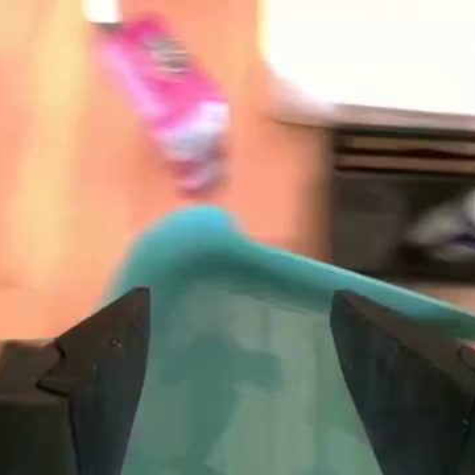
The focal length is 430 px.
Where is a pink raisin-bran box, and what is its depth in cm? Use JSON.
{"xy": [182, 104], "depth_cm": 22.6}
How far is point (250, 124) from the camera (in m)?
0.359
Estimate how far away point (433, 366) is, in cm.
6.7
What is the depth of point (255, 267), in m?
0.293
